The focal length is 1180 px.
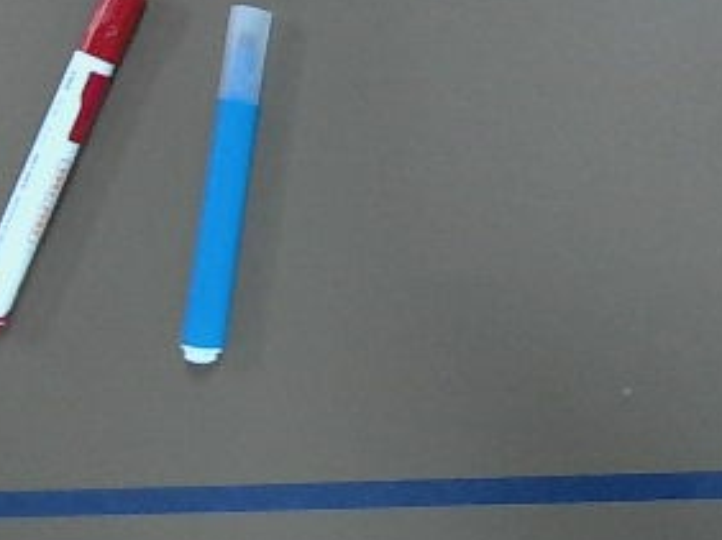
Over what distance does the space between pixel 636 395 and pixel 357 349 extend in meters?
0.103

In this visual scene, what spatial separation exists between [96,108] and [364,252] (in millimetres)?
116

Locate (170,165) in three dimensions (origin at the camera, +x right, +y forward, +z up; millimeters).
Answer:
(-72, 453, 40)

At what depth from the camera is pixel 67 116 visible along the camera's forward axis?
446mm

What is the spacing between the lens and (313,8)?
0.441 m

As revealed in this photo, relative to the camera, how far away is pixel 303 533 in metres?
0.449

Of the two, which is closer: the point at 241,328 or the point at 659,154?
the point at 659,154

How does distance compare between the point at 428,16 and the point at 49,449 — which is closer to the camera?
the point at 428,16

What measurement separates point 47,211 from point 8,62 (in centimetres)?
6.2

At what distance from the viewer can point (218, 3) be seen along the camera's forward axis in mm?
448

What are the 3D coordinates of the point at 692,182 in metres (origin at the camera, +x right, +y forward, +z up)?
(0.119, 0.418, 0.031)

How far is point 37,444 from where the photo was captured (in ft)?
1.532

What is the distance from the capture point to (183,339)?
1.451ft

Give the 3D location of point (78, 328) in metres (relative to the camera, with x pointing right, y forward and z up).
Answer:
(-0.107, 0.462, -0.022)

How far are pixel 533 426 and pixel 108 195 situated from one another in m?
0.182

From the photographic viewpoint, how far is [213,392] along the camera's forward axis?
0.453m

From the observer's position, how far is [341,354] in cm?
44.4

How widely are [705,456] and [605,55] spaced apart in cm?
14.9

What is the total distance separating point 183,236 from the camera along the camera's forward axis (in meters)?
0.454

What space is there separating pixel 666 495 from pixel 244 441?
156 millimetres
